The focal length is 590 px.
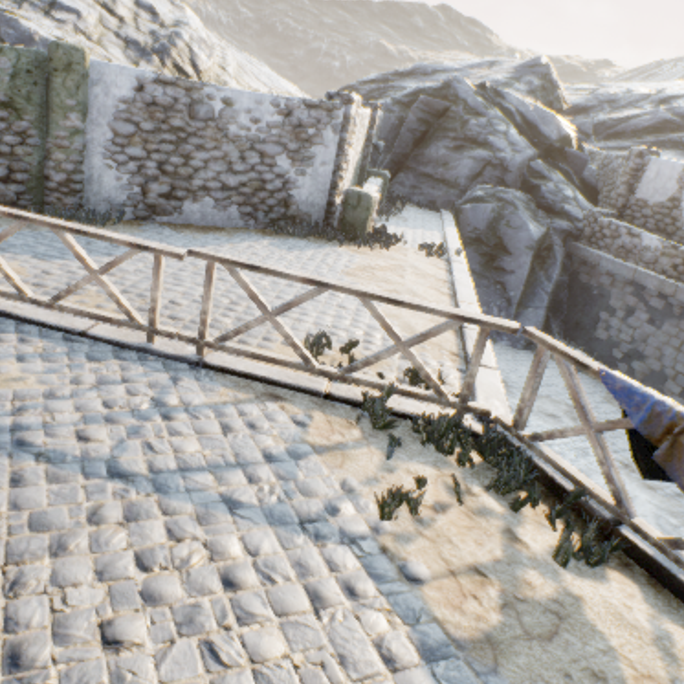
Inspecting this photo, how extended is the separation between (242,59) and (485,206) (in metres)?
14.5

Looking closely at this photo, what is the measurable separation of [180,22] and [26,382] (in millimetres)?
18726

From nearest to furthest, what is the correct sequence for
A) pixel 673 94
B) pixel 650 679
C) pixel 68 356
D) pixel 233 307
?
pixel 650 679, pixel 68 356, pixel 233 307, pixel 673 94

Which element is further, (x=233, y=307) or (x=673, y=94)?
(x=673, y=94)

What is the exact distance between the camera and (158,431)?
5104 mm

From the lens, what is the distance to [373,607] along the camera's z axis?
3.87 metres

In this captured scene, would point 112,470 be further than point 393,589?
Yes

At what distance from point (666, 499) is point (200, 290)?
33.3ft

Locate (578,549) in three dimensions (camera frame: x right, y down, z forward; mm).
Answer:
(1798, 1590, 4872)

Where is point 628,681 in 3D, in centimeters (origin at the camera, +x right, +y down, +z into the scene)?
(168, 202, 384)

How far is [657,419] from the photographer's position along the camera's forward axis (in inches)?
190

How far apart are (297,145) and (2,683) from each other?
38.7 ft

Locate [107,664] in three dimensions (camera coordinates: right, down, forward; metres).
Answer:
(-1.25, 1.70, 3.08)

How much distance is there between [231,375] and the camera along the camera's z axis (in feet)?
20.9

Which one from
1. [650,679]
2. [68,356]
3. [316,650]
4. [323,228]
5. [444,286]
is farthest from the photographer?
[323,228]

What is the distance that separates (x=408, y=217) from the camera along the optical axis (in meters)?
18.9

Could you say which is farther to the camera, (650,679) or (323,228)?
(323,228)

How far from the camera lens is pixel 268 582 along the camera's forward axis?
12.6ft

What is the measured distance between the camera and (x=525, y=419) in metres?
6.10

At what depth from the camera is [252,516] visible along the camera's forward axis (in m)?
4.39

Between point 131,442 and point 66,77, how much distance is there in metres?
8.46

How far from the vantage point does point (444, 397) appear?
6316mm

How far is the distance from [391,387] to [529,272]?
14.9 metres
